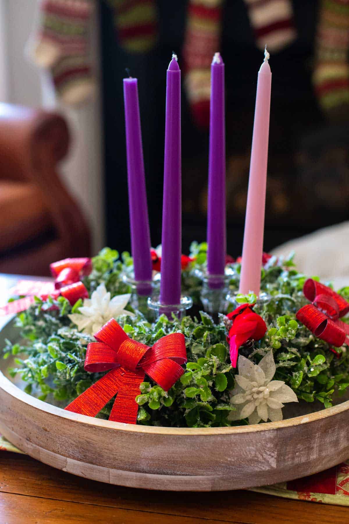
[request] What does the pink taper candle located at column 256, row 186 measure lengthwise?
[reply] 0.236 metres
[request] How much jaw opening does the red cardinal ornament located at column 244, row 329 require?
[reply] 0.039 metres
[request] Edge to edge, how wide is the red curled ribbon located at column 127, row 371?
[reply] 0.089 metres
[request] Measure the red curled ribbon located at column 127, row 371 to the pink taper candle located at column 256, row 186, straight line.
[reply] 0.215 metres
[request] Find the distance between the red cardinal ornament located at column 244, row 329 and the camera.
[reply] 0.778 metres
[request] How far back from the lens is the purple taper candle located at column 172, row 193?
[reply] 0.800 metres
